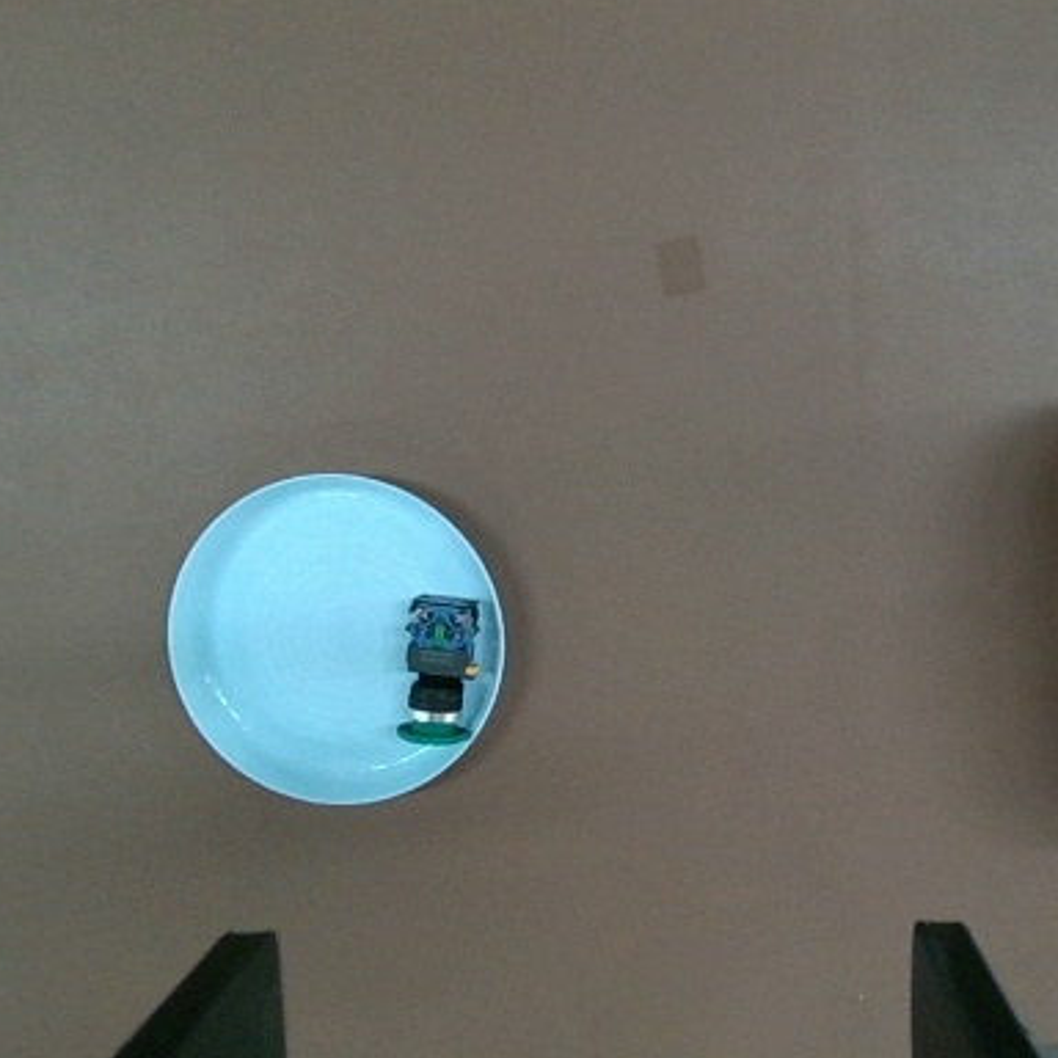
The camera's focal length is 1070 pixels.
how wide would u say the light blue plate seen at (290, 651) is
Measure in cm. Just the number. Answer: 18.6
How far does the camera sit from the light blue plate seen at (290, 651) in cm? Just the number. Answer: 59.9
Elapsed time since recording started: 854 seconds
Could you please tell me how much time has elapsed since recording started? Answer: The elapsed time since recording started is 854 seconds.
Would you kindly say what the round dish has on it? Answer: A push-button switch with a green cap is on the dish.
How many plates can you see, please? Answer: One plate
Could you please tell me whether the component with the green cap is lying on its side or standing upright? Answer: It is lying on its side.
